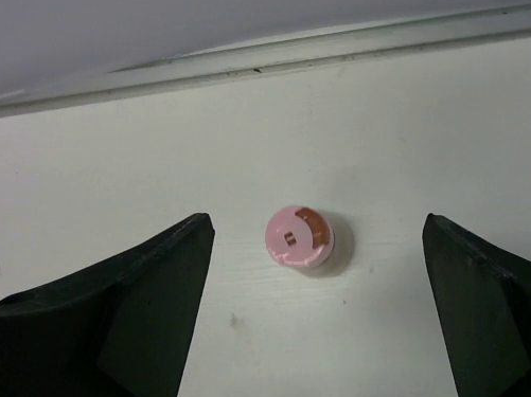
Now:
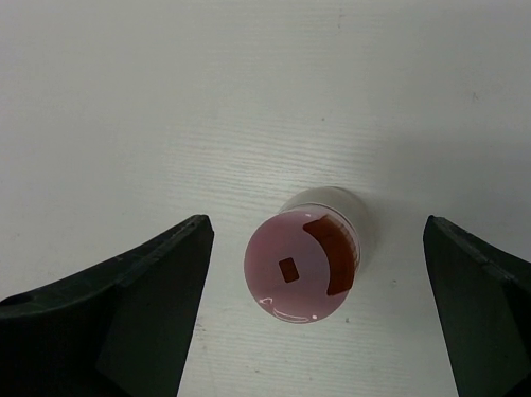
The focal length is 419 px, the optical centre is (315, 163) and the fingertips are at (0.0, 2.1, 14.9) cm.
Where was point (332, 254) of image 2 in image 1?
[313, 226]
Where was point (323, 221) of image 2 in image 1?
[306, 209]
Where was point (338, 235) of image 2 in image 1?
[317, 217]
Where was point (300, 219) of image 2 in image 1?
[292, 210]
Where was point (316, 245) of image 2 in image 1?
[303, 222]
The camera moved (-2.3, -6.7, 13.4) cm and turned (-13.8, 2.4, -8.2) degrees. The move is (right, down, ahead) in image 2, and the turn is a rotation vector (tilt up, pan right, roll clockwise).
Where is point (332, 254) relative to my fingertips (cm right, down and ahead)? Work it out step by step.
Same point in image 1: (313, 226)
Lens distortion: small
Corrected for the turn = (313, 226) rotated by (13.8, -2.4, 8.2) degrees = (294, 123)
Disparity in y = 123 - 254 = -131 px
Pixels from centre = 123 - 163 = -40 px
Depth = (focal length * move down - pixels from centre * move ahead) / disparity = (419 * (-6.7) - (-40) * 13.4) / (-131) = (-2807.3 - (-536)) / (-131) = -2271.3 / (-131) = 17.3 cm
Right of the camera = (x - centre x) * depth / focal length = (332 - 315) * 17.3 / 419 = 0.7 cm
Down from the camera = (y - centre y) * depth / focal length = (254 - 163) * 17.3 / 419 = 3.8 cm
Offset = (right, down, depth) - fingertips = (0.7, 3.8, 17.3) - (0.0, 2.1, 14.9) = (0.7, 1.7, 2.4) cm
Between the fingers? no
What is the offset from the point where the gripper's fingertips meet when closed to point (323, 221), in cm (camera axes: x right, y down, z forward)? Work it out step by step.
Same point in image 1: (306, 209)
Lens distortion: small
Corrected for the turn = (306, 209) rotated by (13.8, -2.4, 8.2) degrees = (289, 105)
Disparity in y = 105 - 221 = -116 px
Pixels from centre = 105 - 163 = -58 px
Depth = (focal length * move down - pixels from centre * move ahead) / disparity = (419 * (-6.7) - (-58) * 13.4) / (-116) = (-2807.3 - (-777.2)) / (-116) = -2030.1 / (-116) = 17.5 cm
Right of the camera = (x - centre x) * depth / focal length = (323 - 315) * 17.5 / 419 = 0.3 cm
Down from the camera = (y - centre y) * depth / focal length = (221 - 163) * 17.5 / 419 = 2.4 cm
Offset = (right, down, depth) - fingertips = (0.3, 2.4, 17.5) - (0.0, 2.1, 14.9) = (0.3, 0.3, 2.6) cm
Between the fingers? no
